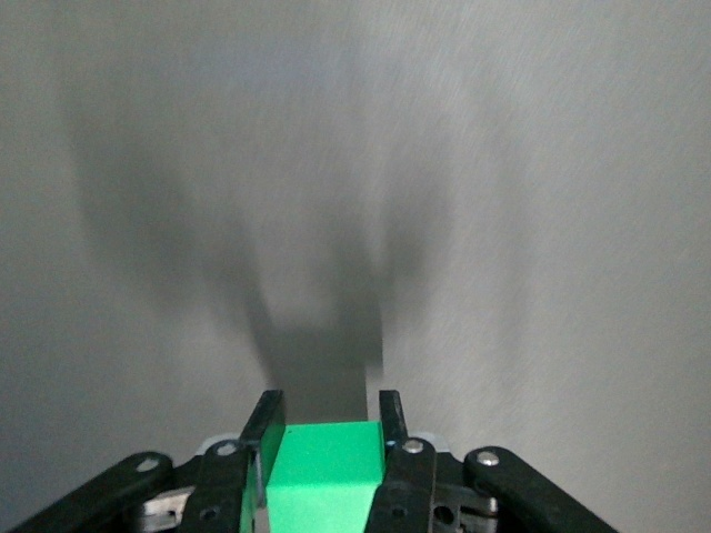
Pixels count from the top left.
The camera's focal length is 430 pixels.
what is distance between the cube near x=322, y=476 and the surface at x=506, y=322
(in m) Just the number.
0.095
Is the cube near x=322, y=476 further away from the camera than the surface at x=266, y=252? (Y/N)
N.
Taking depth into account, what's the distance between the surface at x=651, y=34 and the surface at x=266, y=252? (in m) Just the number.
0.161
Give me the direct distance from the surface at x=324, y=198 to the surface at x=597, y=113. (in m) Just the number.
0.106
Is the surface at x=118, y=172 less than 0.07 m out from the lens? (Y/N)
N.
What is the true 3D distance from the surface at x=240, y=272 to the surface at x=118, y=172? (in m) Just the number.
0.061
